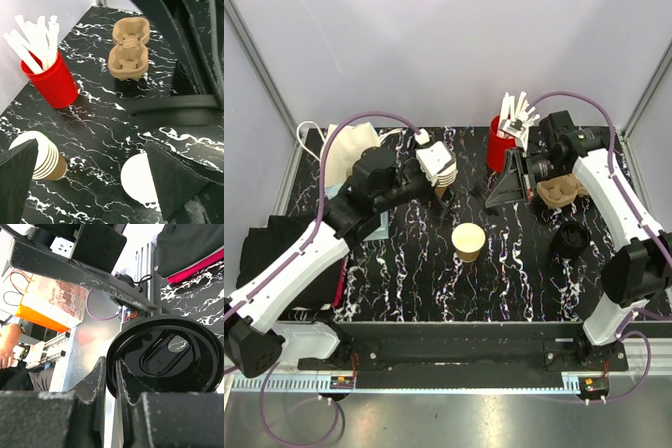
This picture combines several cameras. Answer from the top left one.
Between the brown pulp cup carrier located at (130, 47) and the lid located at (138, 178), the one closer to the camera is the lid.
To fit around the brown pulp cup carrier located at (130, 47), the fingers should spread 96 mm.
